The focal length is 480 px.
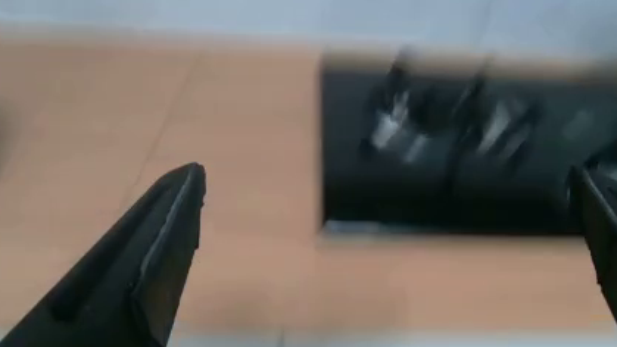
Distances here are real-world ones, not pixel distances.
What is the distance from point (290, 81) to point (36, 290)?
0.383m

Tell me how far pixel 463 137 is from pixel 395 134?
81 mm

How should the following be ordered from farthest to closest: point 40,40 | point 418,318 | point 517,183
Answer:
point 40,40 → point 517,183 → point 418,318

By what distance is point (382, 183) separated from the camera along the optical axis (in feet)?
1.615

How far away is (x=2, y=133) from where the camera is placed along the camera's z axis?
0.539 m

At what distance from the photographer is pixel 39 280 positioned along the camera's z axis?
1.280 ft

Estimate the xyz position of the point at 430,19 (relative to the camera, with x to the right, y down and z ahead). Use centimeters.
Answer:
(20.6, -26.0, 80.7)

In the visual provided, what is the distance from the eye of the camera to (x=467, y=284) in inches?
15.92

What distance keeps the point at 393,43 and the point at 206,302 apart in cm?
59.7

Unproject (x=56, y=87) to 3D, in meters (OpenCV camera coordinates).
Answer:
(-0.303, -0.104, 0.615)

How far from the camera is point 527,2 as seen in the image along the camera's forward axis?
78.9 cm

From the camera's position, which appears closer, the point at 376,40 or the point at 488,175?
the point at 488,175

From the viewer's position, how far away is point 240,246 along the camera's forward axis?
0.422 m

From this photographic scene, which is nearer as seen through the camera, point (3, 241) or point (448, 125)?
point (3, 241)

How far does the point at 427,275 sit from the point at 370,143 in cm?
18.1

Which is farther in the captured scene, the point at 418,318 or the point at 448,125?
the point at 448,125

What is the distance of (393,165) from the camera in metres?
0.514

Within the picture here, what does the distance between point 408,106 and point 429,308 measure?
0.936 ft

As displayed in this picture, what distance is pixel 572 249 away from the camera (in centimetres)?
43.2

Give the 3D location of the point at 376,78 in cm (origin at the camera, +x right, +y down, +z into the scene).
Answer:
(9.1, -12.8, 64.8)

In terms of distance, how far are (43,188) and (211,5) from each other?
443 mm

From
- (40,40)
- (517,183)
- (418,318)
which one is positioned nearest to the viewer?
(418,318)

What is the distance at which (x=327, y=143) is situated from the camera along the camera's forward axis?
0.538 meters
